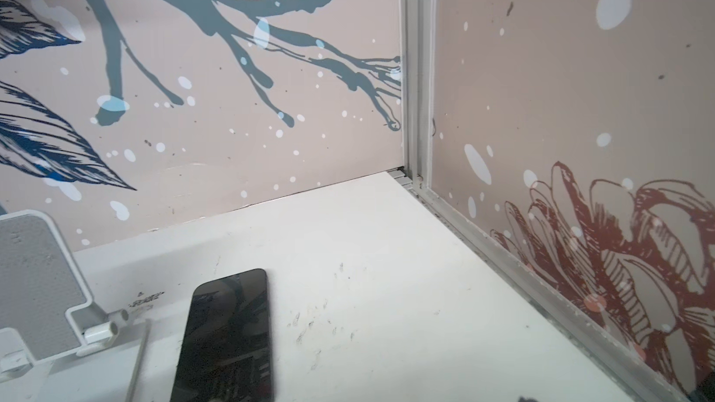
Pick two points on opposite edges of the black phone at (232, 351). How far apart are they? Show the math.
True span ≈ 7.7 cm
Endpoints: (180, 354), (270, 350)
Span in the image = √((270 - 180)² + (354 - 350)²) = 90 px
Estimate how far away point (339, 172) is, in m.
0.506
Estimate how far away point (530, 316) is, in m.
0.249
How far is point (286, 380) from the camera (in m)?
0.223
